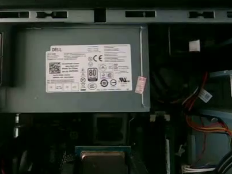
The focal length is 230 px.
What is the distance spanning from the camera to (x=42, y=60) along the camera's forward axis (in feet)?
0.656

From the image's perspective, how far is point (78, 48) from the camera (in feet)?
0.671

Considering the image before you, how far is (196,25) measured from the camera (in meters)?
0.214

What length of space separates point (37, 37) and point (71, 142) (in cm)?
18.8

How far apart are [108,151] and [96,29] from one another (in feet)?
0.360

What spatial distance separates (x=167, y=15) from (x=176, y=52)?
0.036 metres

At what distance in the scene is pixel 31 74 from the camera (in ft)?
0.651

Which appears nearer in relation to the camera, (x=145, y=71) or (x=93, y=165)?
(x=93, y=165)

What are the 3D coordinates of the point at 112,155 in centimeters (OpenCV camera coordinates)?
(-0.3, 4.4, 15.2)

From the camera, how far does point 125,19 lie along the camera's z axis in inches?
7.93

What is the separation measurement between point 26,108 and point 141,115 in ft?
0.644

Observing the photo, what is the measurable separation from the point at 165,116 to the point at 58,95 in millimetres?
188

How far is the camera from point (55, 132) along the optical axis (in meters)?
0.337

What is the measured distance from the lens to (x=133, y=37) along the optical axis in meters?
0.211

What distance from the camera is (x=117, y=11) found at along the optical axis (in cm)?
20.0

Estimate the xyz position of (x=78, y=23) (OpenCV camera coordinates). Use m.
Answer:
(-0.034, -0.057, 0.200)

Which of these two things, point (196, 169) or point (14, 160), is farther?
point (196, 169)

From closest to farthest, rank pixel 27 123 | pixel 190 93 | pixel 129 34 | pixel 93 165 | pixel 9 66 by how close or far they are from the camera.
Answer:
pixel 93 165 → pixel 9 66 → pixel 129 34 → pixel 27 123 → pixel 190 93

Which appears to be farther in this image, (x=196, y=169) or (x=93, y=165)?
(x=196, y=169)

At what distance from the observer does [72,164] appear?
0.452 ft

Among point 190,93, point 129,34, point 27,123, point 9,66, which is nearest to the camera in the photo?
point 9,66

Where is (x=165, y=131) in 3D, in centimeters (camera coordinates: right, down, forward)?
(7.0, 6.4, 34.1)
